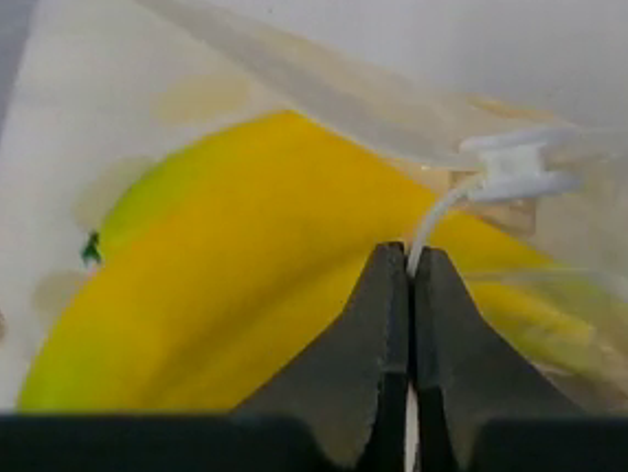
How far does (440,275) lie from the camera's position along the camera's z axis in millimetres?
125

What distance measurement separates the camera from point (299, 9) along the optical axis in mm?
590

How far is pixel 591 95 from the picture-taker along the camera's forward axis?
1.550 feet

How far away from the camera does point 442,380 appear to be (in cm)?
8.8

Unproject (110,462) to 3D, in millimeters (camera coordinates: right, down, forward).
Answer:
(-8, 9, 35)

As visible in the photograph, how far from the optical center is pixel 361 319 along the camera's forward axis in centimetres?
10.9

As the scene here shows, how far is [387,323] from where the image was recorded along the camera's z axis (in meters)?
0.107

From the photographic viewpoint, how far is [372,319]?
108 mm

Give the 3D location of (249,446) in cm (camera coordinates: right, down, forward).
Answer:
(-0.2, 0.8, 3.5)

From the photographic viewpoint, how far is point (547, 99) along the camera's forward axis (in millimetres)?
487

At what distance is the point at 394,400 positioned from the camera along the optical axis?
0.086 metres

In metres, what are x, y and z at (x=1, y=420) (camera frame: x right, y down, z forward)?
(-0.012, 0.007, 0.037)
